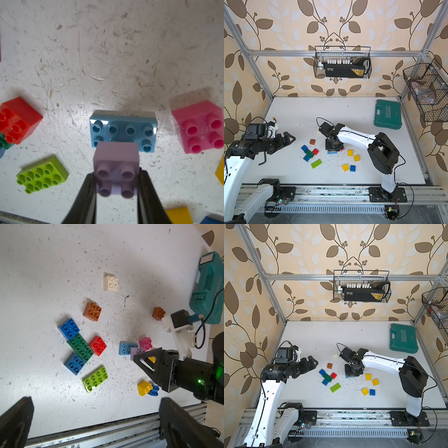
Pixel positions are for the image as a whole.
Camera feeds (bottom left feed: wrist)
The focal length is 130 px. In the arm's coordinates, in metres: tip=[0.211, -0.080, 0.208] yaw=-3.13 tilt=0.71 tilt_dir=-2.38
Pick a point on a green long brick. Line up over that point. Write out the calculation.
Green long brick: at (81, 347)
Where the gripper would land: (43, 356)
Gap right in the picture ≈ 0.076 m
Gap up in the picture ≈ 0.012 m
Picture right, in the arm's axes = (cos(yaw), sin(yaw)) = (cos(-3.13), sin(-3.13)) = (-1.000, -0.012)
Picture up, in the arm's axes = (-sin(yaw), cos(yaw)) = (0.012, -1.000)
Move = gap right * picture right + gap up * picture up = 0.076 * (-1.000, -0.012) + 0.012 * (0.012, -1.000) = (-0.076, -0.013) m
Goal = tip + move = (0.211, -0.080) + (-0.076, -0.013) = (0.135, -0.093) m
Length of the move = sqrt((-0.076)^2 + (-0.013)^2) = 0.077 m
Lined up already (within 0.02 m)? 0.077 >= 0.02, so no
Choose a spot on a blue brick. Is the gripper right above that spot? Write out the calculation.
Blue brick: at (69, 328)
Where the gripper would land: (43, 356)
Gap right in the picture ≈ 0.047 m
Gap up in the picture ≈ 0.052 m
Picture right, in the arm's axes = (cos(yaw), sin(yaw)) = (cos(-3.13), sin(-3.13)) = (-1.000, -0.012)
Picture up, in the arm's axes = (-sin(yaw), cos(yaw)) = (0.012, -1.000)
Move = gap right * picture right + gap up * picture up = 0.047 * (-1.000, -0.012) + 0.052 * (0.012, -1.000) = (-0.046, -0.053) m
Goal = tip + move = (0.211, -0.080) + (-0.046, -0.053) = (0.165, -0.133) m
Length of the move = sqrt((-0.046)^2 + (-0.053)^2) = 0.070 m
Lined up (within 0.02 m)? 0.070 >= 0.02, so no
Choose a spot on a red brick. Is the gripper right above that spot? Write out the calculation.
Red brick: at (97, 346)
Where the gripper would land: (43, 356)
Gap right in the picture ≈ 0.115 m
Gap up in the picture ≈ 0.014 m
Picture right, in the arm's axes = (cos(yaw), sin(yaw)) = (cos(-3.13), sin(-3.13)) = (-1.000, -0.012)
Picture up, in the arm's axes = (-sin(yaw), cos(yaw)) = (0.012, -1.000)
Move = gap right * picture right + gap up * picture up = 0.115 * (-1.000, -0.012) + 0.014 * (0.012, -1.000) = (-0.115, -0.015) m
Goal = tip + move = (0.211, -0.080) + (-0.115, -0.015) = (0.096, -0.095) m
Length of the move = sqrt((-0.115)^2 + (-0.015)^2) = 0.116 m
Lined up (within 0.02 m)? 0.116 >= 0.02, so no
